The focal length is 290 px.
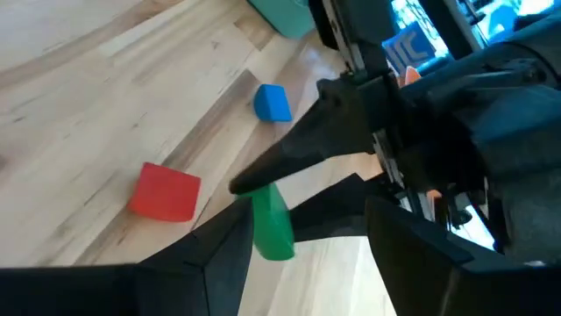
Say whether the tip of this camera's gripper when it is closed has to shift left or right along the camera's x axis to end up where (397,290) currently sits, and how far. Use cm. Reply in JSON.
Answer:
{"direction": "right", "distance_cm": 2.2}

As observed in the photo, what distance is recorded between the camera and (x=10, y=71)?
0.17 metres

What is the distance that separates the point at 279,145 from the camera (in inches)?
5.73

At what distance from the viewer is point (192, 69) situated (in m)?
0.26

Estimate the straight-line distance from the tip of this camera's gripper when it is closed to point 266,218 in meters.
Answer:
0.03

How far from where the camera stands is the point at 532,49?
0.424 feet

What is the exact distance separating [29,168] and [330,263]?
24.5 cm

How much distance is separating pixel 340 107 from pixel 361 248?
24.0 cm

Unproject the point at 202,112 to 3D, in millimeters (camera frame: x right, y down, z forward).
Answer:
(-73, -39, 246)

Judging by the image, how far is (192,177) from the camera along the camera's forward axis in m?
0.19

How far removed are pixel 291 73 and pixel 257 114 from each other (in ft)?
0.34

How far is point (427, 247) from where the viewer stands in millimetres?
67

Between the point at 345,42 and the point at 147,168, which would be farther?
the point at 147,168

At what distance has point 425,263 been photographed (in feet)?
0.22

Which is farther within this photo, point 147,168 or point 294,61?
point 294,61

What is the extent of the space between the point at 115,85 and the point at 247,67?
0.14 m

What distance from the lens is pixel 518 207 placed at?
91mm

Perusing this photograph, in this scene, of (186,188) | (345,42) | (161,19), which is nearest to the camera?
(345,42)

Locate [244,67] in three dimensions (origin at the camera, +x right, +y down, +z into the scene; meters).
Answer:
(-0.044, -0.098, 0.307)

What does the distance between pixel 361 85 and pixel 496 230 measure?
7.7 cm

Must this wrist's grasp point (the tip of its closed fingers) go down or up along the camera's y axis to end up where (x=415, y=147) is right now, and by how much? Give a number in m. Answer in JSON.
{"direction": "up", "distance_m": 0.023}

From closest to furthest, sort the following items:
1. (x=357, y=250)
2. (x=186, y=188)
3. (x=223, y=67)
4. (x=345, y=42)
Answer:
(x=345, y=42), (x=186, y=188), (x=223, y=67), (x=357, y=250)

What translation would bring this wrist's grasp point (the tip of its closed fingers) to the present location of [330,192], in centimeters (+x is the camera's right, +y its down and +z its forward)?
(1.7, 0.2, 6.5)

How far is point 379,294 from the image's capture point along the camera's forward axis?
1.038 feet

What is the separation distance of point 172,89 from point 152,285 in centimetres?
22.0

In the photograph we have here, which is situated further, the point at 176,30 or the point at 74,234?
the point at 176,30

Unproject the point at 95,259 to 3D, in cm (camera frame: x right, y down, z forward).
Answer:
(-10.7, 5.7, 15.9)
